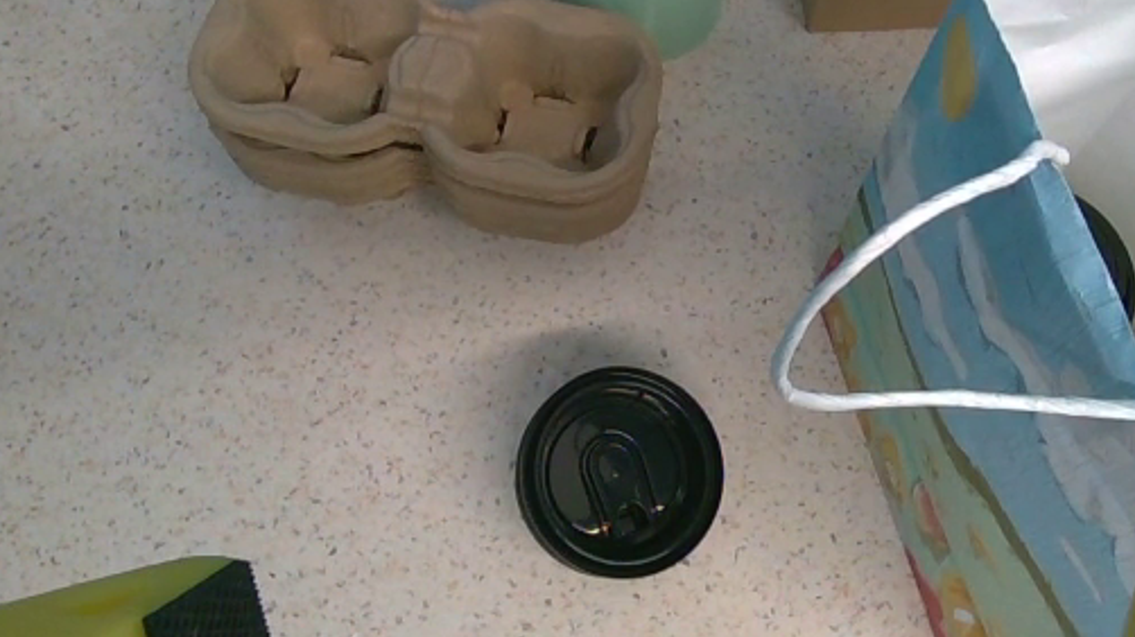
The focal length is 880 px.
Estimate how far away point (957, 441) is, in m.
0.31
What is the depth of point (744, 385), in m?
0.46
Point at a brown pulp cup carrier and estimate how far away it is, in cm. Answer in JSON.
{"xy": [428, 93], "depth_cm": 40.7}
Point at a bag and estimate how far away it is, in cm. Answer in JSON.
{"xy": [1038, 355], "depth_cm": 23.4}
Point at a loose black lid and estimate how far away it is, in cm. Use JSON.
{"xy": [618, 470], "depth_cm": 39.3}
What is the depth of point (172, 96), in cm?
50.5
